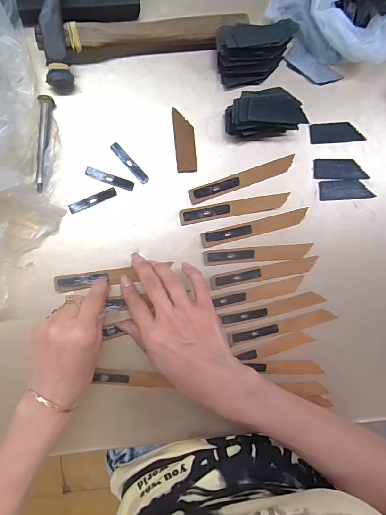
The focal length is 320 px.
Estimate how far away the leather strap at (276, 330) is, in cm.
37.1
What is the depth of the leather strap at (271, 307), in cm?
36.7
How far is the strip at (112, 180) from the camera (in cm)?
34.3
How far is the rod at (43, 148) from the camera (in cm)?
33.1
